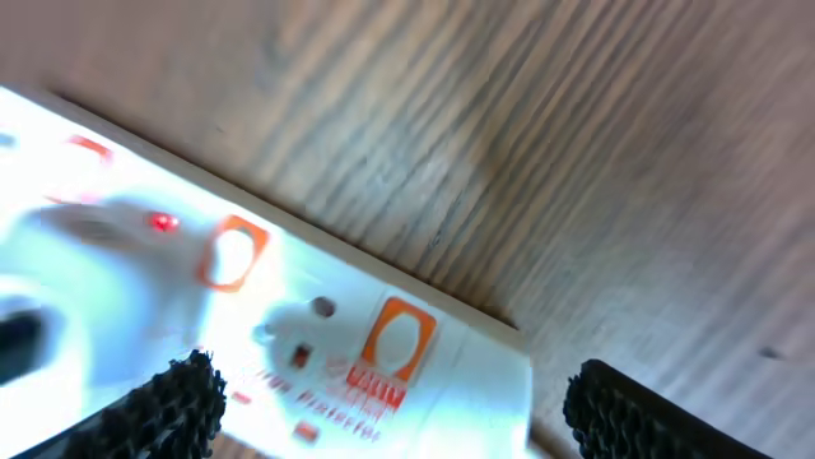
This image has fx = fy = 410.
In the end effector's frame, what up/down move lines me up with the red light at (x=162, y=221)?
2.3cm up
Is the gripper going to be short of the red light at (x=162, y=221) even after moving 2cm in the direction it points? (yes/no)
Yes
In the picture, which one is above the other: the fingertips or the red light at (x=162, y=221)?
The red light at (x=162, y=221)
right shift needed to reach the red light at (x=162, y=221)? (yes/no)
No
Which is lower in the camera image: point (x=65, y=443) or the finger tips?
Point (x=65, y=443)
